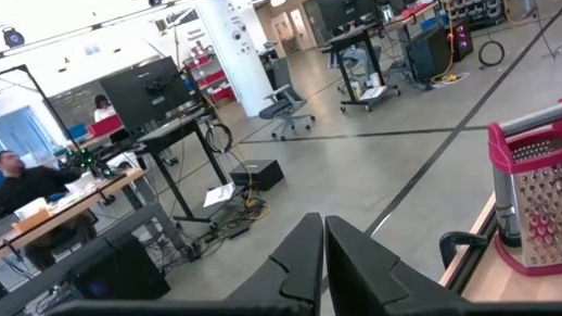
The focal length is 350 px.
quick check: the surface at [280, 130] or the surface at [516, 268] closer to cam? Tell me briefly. The surface at [516, 268] is closest.
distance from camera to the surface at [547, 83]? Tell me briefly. Estimated at 3.03 meters.
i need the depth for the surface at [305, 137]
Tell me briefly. That's 4.48 meters.
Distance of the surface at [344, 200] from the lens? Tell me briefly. About 2.71 meters from the camera.
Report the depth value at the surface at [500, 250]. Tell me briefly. Roughly 0.59 meters.
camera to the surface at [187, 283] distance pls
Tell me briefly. Depth: 2.59 meters.
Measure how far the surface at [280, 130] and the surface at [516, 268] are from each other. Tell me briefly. I get 4.65 meters.
